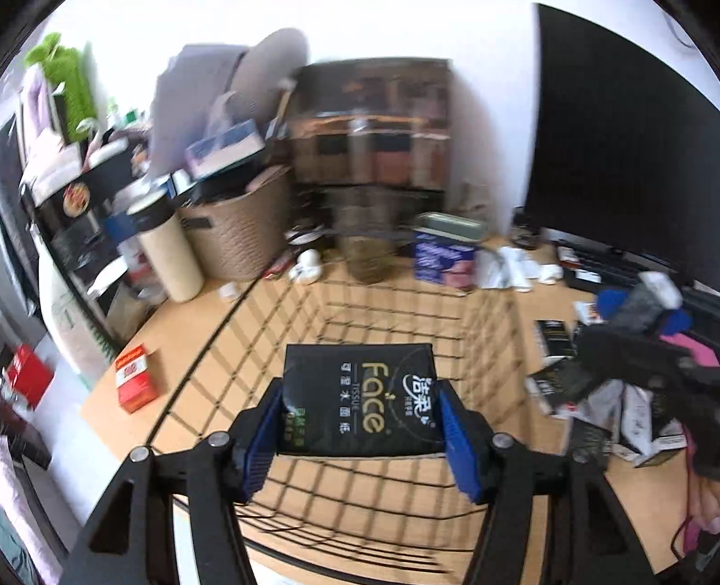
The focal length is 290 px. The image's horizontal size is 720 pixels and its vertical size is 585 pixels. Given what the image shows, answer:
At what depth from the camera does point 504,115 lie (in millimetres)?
380

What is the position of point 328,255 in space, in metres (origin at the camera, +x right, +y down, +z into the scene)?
(-0.050, -0.059, 0.455)

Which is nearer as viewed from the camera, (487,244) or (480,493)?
(480,493)

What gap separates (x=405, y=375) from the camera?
0.103 meters

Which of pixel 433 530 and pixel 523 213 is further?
pixel 523 213

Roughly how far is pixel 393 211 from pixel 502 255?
0.190 m

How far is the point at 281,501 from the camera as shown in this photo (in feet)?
0.621

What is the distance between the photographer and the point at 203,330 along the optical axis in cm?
35.2

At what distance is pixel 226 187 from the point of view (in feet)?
1.146

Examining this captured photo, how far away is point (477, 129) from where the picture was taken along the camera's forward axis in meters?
0.413

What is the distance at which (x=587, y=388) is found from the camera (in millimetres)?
218

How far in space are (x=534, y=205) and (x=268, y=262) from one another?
0.401 metres

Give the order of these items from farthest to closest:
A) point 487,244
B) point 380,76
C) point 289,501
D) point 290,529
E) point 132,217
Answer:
point 487,244 > point 380,76 > point 132,217 > point 289,501 > point 290,529

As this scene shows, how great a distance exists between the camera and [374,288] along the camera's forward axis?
0.400 m

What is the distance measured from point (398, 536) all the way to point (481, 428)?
0.170 metres

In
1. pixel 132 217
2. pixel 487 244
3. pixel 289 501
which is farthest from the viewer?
pixel 487 244

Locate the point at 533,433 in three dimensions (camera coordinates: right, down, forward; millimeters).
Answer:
(172, 136, 217)

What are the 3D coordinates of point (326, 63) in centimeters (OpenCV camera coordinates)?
(-5.2, -36.4, 34.4)

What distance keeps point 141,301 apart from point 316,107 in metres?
0.436

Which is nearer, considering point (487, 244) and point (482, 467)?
point (482, 467)

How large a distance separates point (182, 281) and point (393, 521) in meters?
0.421

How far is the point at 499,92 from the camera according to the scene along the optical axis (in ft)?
1.169

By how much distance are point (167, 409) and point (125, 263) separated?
1.910 ft
